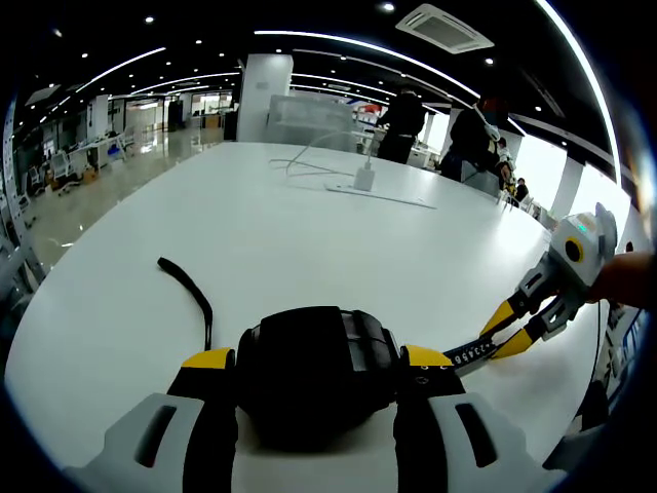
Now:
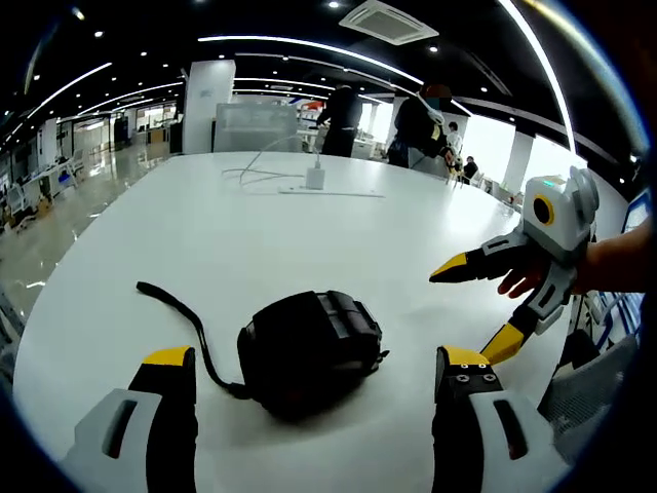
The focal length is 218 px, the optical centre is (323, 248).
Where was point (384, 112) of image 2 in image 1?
[440, 122]
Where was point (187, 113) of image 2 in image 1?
[243, 103]
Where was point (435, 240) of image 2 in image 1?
[478, 262]
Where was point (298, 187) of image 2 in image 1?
[345, 186]
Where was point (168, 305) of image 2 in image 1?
[184, 287]
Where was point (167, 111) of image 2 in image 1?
[223, 99]
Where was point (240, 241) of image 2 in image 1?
[274, 233]
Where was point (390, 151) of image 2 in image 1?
[444, 163]
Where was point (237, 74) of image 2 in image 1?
[295, 70]
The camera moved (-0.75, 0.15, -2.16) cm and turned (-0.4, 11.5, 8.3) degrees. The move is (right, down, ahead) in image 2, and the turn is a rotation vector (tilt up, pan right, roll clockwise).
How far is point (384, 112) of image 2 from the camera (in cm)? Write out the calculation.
Match in image 1: (440, 122)
Lens distortion: too large to triangulate
Depth ≈ 526.8 cm
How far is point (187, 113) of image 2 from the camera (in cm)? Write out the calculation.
Match in image 1: (243, 103)
Lens distortion: too large to triangulate
Depth ≈ 352.1 cm
